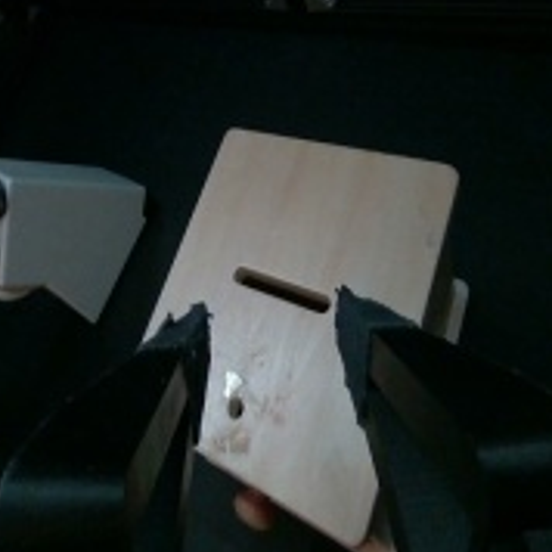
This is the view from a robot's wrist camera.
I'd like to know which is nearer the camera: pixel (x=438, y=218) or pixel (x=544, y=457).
Pixel (x=544, y=457) is in front.
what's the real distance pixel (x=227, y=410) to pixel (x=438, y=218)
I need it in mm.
That's roughly 129 mm.
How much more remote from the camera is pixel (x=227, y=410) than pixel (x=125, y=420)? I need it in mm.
My estimate is 164 mm.
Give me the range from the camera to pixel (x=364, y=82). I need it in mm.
Roughly 436 mm from the viewpoint.
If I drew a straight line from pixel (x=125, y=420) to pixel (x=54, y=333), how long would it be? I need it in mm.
Somewhere around 427 mm.
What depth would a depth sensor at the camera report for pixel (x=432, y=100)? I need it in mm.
I'd estimate 401 mm.
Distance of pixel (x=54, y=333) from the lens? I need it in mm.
Somewhere near 467 mm.
